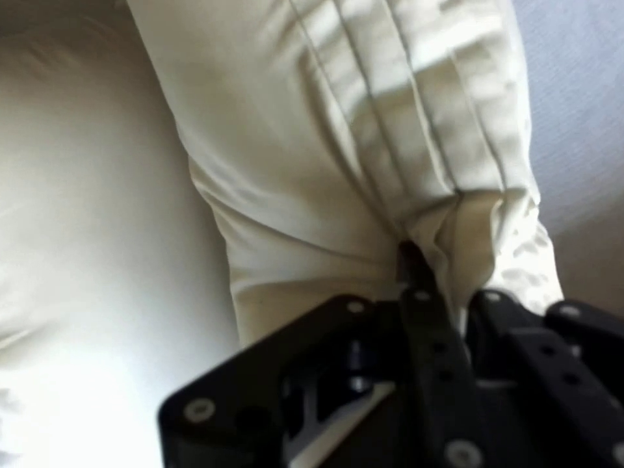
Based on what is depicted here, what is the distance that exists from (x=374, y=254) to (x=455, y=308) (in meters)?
0.036

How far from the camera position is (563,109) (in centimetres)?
30.5

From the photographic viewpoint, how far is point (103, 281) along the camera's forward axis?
0.244 m

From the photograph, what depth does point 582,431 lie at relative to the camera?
0.236 ft

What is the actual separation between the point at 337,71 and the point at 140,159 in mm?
134

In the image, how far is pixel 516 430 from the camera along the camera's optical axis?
83mm

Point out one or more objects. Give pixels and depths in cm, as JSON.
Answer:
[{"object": "plain cream cushion", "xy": [76, 201], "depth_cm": 23.6}, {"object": "pleated cream cushion", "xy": [285, 155], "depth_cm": 15.8}]

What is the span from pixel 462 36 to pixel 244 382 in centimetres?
11.7

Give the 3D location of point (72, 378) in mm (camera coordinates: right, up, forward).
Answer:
(-123, -74, 251)

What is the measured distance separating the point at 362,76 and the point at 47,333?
20.3cm

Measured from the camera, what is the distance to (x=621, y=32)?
11.75 inches

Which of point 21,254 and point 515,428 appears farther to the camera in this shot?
point 21,254

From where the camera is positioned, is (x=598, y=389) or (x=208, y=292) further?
(x=208, y=292)

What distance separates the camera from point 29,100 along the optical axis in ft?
0.753

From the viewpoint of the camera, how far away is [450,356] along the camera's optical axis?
94 mm

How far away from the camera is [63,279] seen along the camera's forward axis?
240 mm

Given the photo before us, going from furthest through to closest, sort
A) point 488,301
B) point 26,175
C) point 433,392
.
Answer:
point 26,175, point 488,301, point 433,392

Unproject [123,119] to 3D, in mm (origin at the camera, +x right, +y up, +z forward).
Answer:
(-92, 56, 238)
